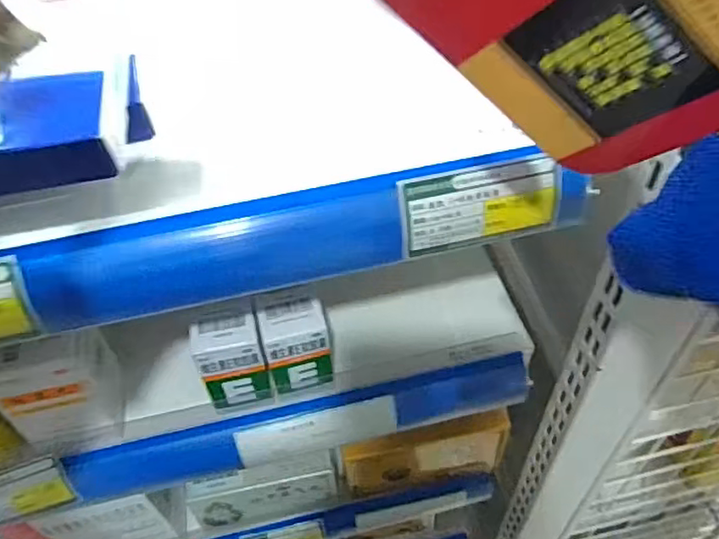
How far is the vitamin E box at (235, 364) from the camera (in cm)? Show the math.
Edge pixels: (217, 311), (242, 406)
Physical span ≈ 6.0 cm
Span in the image = √((242 - 217)² + (406 - 311)²) = 98 px
Focal length ≈ 620 px
Distance = focal length · physical span / span in the image = 620 · 6.0 / 98 = 38.0 cm
